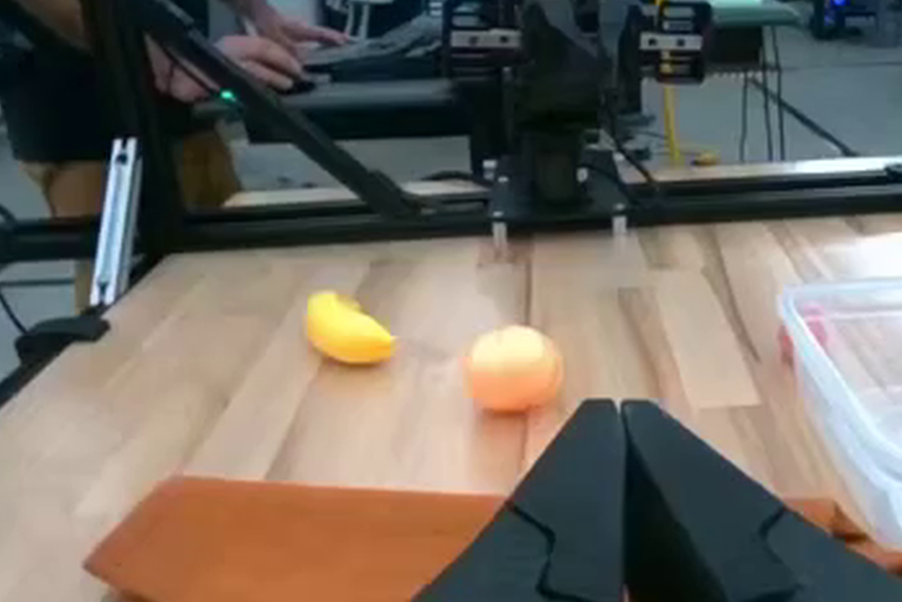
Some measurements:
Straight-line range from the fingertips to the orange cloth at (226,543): 32.2 cm.
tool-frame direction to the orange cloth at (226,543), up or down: Down.
